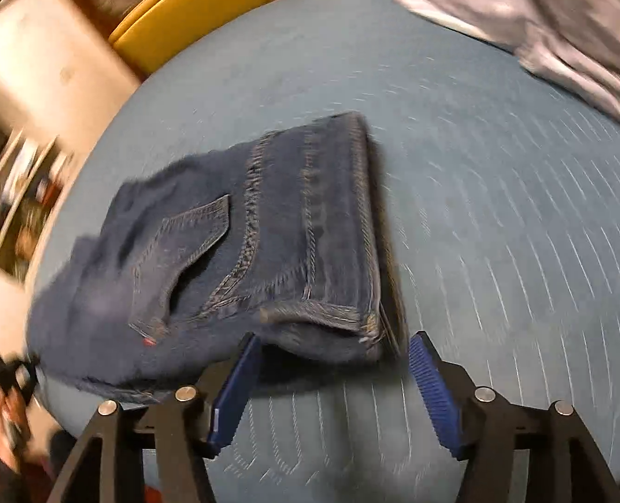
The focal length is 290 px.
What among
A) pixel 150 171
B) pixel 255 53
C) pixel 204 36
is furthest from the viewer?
pixel 204 36

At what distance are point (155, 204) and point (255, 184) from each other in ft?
0.544

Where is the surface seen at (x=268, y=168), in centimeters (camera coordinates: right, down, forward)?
(-3.9, -7.6, 25.5)

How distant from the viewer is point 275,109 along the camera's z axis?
1.191 feet

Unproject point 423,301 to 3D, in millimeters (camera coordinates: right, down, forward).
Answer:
(74, 33, 175)

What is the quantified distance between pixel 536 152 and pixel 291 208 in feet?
0.731

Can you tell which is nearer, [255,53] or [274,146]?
[274,146]

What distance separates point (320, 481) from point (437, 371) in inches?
5.29

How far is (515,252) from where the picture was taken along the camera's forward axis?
0.162 meters

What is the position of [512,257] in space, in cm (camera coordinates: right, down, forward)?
(13.8, 0.2, 16.1)

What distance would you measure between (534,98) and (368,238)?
10.43 inches

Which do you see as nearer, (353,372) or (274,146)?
(353,372)

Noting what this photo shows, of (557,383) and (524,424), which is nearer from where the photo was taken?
(524,424)

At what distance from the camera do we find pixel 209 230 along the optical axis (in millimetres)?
258

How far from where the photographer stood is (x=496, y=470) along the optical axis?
40 millimetres

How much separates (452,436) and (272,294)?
15.0 cm

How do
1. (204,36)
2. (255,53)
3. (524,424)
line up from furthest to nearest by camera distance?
(204,36), (255,53), (524,424)

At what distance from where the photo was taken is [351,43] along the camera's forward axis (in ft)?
1.306

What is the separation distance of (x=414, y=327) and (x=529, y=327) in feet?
0.257

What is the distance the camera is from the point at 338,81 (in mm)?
341

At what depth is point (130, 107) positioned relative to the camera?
1024mm

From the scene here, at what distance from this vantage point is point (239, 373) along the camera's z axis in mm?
89

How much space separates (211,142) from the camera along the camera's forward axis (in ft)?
1.301
